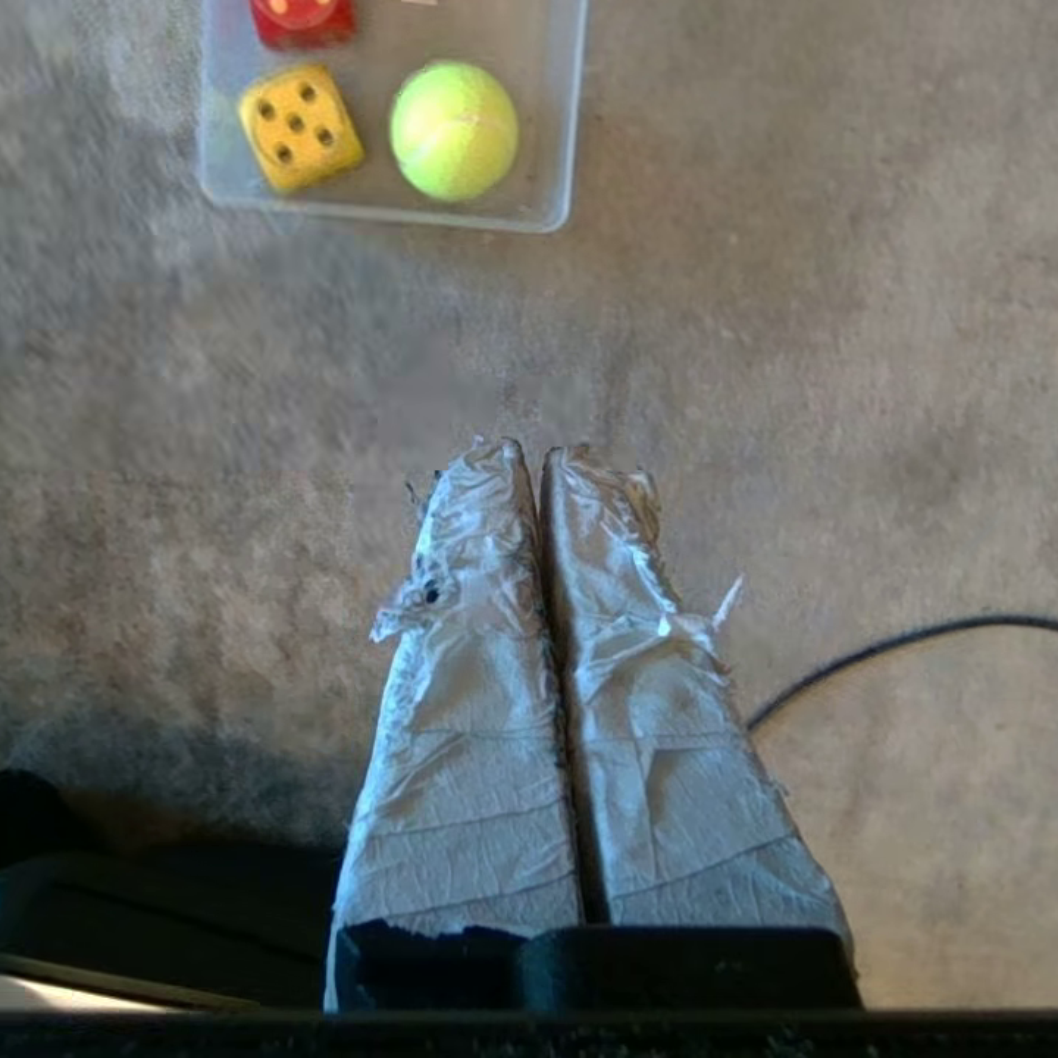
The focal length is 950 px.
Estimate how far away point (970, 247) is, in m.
0.554
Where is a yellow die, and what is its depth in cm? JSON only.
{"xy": [301, 134], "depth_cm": 48.0}
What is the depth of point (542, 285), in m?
0.552
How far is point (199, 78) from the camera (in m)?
0.522
